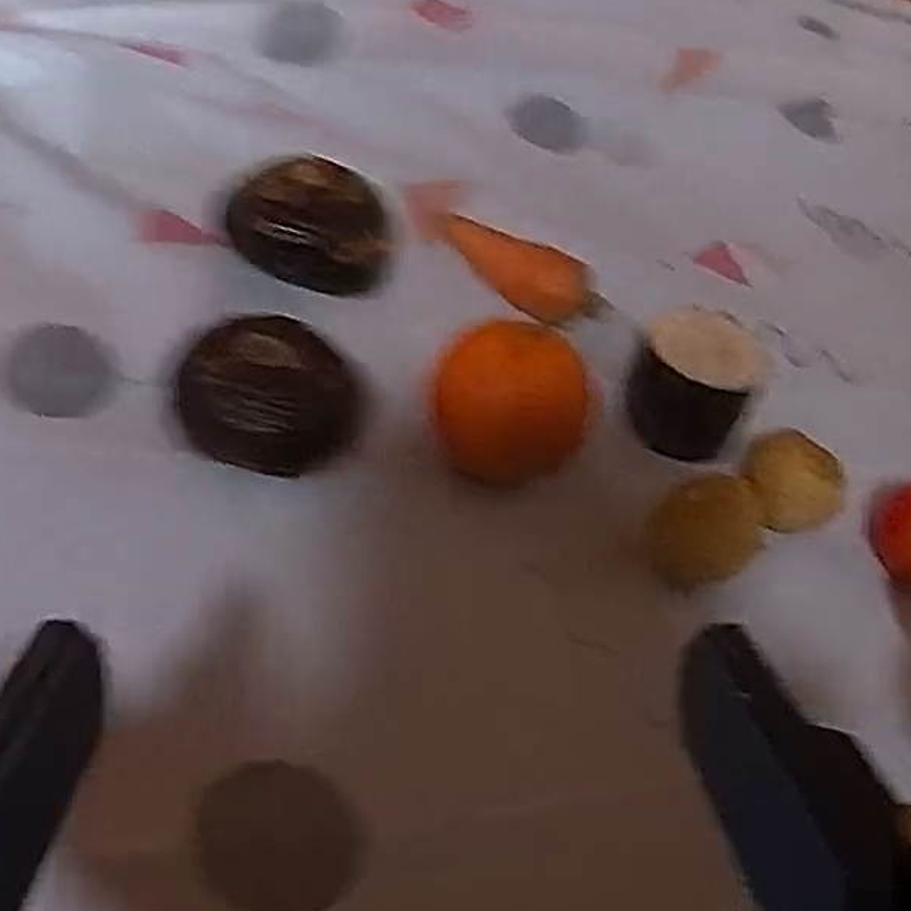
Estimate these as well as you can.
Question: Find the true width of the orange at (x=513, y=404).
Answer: 0.037 meters

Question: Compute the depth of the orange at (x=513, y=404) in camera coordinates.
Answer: 0.207 meters

